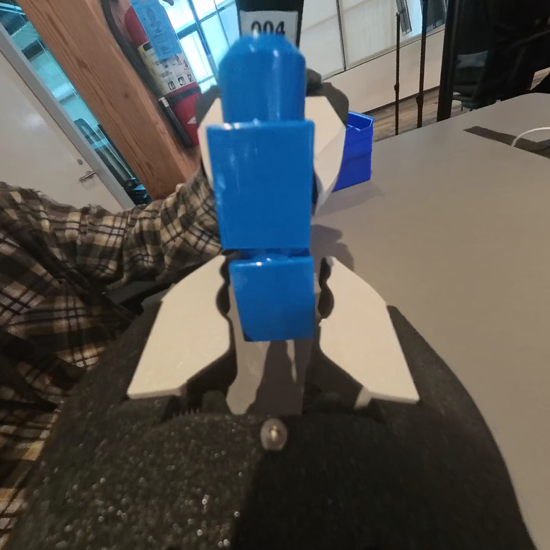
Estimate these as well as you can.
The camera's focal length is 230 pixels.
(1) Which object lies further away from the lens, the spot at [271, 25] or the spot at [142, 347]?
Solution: spot at [271, 25]
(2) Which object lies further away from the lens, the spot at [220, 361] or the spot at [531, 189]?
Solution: spot at [531, 189]
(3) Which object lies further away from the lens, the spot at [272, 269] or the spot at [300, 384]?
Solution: spot at [300, 384]
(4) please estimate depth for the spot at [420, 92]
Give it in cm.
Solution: 154.1
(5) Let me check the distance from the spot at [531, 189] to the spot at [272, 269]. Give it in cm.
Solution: 38.9
